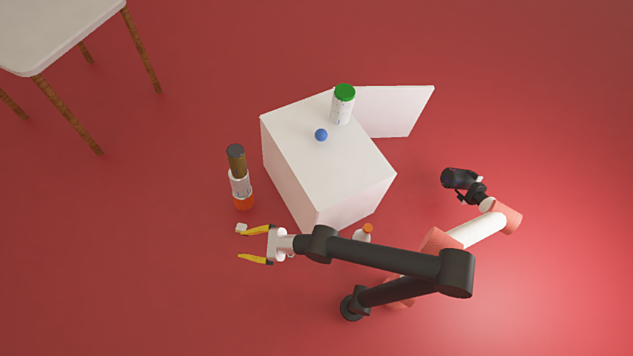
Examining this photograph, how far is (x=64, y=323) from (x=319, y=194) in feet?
2.966

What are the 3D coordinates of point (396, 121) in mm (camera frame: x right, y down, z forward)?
(343, -241, 1457)

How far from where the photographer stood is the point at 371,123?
145.1 centimetres

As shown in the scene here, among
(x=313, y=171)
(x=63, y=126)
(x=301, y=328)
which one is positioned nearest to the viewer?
(x=313, y=171)

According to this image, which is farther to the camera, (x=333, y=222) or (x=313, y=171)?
(x=333, y=222)

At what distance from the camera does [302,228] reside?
126.6cm

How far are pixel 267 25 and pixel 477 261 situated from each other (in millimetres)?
1551

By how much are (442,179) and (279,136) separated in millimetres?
654

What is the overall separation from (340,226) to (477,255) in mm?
547

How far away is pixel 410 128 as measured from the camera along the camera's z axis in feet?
4.953

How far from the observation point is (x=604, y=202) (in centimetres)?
149.6

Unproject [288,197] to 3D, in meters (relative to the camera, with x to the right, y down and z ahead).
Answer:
(-0.103, 0.072, 1.255)

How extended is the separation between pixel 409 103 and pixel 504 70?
2.860 feet

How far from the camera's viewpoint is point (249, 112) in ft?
5.087

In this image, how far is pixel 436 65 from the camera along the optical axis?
5.990ft

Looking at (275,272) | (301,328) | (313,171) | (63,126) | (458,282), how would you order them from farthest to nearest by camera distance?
1. (63,126)
2. (275,272)
3. (301,328)
4. (313,171)
5. (458,282)

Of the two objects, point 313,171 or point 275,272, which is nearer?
point 313,171

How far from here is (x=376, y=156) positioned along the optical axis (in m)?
1.115

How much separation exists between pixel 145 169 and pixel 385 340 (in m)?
1.103

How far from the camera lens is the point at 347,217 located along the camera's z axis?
1.219m

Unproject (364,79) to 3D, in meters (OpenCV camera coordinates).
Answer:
(0.241, -0.499, 1.723)

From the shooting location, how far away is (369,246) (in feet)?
2.360

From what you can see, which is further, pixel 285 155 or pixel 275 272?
pixel 275 272
